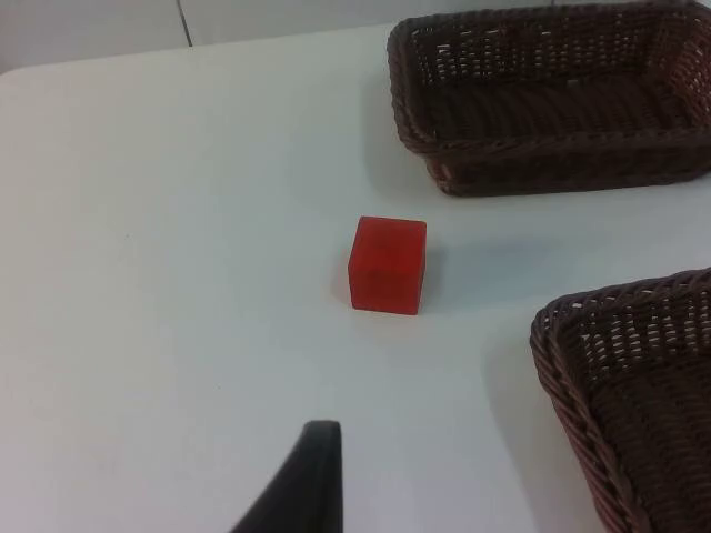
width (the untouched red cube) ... 5 cm
